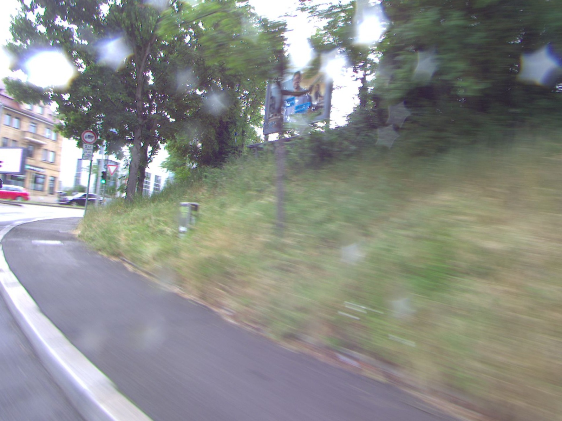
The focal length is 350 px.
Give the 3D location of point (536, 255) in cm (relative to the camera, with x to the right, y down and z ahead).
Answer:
(301, 51, 402)

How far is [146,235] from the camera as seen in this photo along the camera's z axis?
7740 millimetres

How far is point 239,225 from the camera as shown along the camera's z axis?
6.83 metres

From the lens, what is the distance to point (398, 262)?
14.3 feet

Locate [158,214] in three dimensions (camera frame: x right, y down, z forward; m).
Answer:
(-3.75, 0.14, 10.72)

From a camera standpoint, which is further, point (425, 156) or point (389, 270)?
point (425, 156)

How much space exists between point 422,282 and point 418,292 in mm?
139

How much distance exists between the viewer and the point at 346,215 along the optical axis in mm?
6169

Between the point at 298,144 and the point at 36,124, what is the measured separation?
52953 mm

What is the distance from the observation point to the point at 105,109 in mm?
15406

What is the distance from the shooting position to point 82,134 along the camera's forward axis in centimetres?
1563

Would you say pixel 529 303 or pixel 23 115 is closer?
pixel 529 303

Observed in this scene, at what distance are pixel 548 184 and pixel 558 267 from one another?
87.5 inches

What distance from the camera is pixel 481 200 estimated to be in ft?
17.8

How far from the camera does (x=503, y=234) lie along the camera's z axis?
3.85 m

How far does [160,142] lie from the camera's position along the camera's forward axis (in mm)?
21152

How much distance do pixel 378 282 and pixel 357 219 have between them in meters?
2.32

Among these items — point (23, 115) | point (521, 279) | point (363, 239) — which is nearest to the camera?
point (521, 279)

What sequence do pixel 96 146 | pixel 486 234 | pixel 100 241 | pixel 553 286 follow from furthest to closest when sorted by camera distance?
pixel 96 146
pixel 100 241
pixel 486 234
pixel 553 286

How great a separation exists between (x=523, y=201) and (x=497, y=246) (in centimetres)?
142

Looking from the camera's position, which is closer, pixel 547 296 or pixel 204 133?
pixel 547 296

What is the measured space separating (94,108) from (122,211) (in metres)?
5.04

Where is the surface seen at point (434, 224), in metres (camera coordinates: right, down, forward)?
(2.19, 0.20, 4.90)
